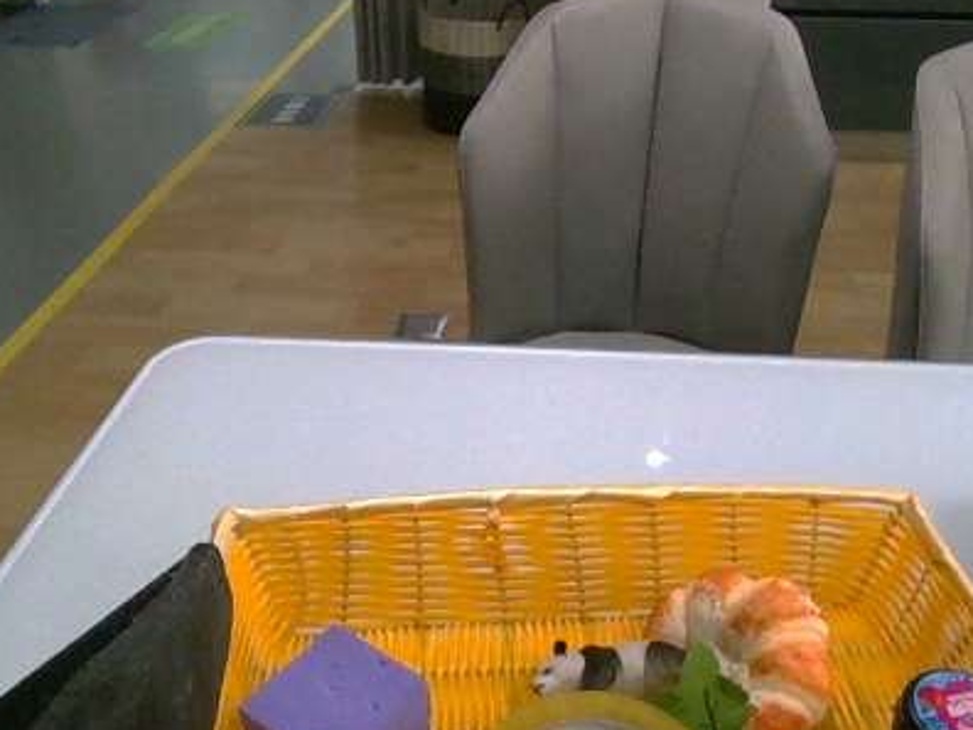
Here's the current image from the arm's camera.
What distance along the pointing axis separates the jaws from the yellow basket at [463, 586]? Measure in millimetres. Around 320 mm to go.
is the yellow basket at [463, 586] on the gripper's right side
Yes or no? No.
